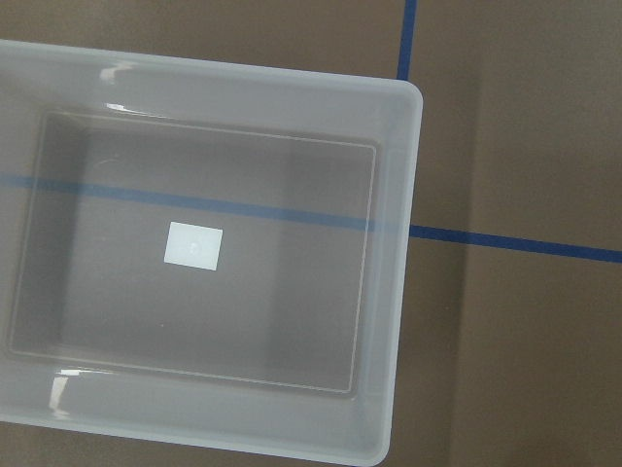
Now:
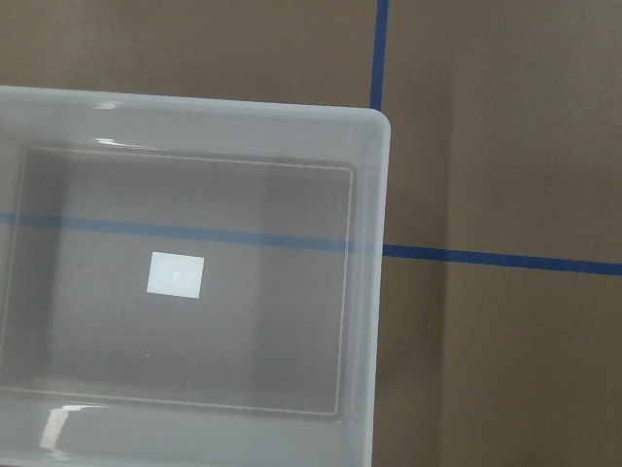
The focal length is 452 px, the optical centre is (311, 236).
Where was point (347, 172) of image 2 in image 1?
[370, 150]
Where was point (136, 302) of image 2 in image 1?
[153, 271]
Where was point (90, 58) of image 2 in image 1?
[114, 23]
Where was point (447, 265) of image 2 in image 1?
[467, 247]
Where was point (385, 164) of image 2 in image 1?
[415, 139]
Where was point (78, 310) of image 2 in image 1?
[94, 278]
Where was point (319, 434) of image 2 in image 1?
[331, 411]
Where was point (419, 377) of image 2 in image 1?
[434, 358]
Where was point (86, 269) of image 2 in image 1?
[104, 237]
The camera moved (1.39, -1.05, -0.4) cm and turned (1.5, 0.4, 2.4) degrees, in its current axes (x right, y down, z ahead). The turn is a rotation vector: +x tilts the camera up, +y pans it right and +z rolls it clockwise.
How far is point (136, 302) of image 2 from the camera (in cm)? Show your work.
Match in image 1: (153, 271)
Lens distortion: small
Without the rotation = (153, 271) rotated by (-1.5, -0.4, -2.4) degrees = (151, 290)
Disparity in x = 151 − 136 = 15 px
Pixels from centre = 151 − 311 = -160 px
Depth = (focal length × move right − pixels from centre × move ahead) ÷ disparity = (452 × 1.39 − (-160) × (-0.4)) ÷ 15 = (628.28 − 64) ÷ 15 = 564.28 ÷ 15 = 37.6 cm
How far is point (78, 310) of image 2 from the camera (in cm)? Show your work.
Match in image 1: (94, 278)
Lens distortion: small
Without the rotation = (94, 278) rotated by (-1.5, -0.4, -2.4) degrees = (92, 299)
Disparity in x = 92 − 78 = 14 px
Pixels from centre = 92 − 311 = -219 px
Depth = (focal length × move right − pixels from centre × move ahead) ÷ disparity = (452 × 1.39 − (-219) × (-0.4)) ÷ 14 = (628.28 − 87.6) ÷ 14 = 540.68 ÷ 14 = 38.6 cm
